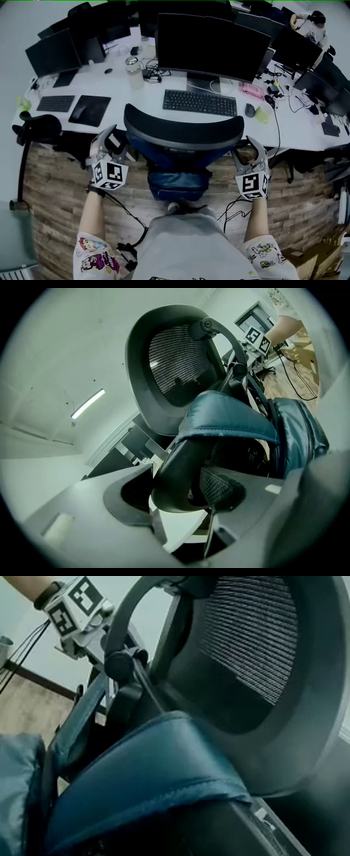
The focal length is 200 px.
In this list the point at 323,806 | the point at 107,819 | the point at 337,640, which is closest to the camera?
the point at 337,640

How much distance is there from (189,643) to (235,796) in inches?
6.34

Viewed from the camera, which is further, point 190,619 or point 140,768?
point 190,619

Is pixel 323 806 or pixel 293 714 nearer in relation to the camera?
pixel 293 714

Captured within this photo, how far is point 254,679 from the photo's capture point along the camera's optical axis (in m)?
0.142

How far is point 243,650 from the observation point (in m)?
0.150

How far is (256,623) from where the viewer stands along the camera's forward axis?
0.138 metres

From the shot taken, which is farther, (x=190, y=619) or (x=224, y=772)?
(x=190, y=619)

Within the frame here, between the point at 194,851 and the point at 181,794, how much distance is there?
3.9 cm

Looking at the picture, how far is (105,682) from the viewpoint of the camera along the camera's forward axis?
29.9 centimetres

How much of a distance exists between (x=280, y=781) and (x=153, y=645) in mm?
2177

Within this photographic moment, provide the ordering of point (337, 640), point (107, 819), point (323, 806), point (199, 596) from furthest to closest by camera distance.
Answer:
point (323, 806)
point (199, 596)
point (107, 819)
point (337, 640)

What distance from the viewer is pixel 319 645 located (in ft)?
0.330

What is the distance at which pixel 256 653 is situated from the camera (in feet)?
0.459

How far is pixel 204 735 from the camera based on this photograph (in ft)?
0.411

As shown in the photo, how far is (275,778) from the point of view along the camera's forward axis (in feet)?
0.367

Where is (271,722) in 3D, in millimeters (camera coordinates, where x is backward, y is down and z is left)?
(-122, 2, -63)

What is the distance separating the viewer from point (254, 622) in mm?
140

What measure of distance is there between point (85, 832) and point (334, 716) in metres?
0.185

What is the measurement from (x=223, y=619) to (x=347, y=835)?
53.2 cm

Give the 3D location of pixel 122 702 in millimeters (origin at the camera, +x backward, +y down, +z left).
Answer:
(-186, -12, 45)

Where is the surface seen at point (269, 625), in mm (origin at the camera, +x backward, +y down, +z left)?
(-129, -67, -62)

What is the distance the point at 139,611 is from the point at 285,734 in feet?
7.037
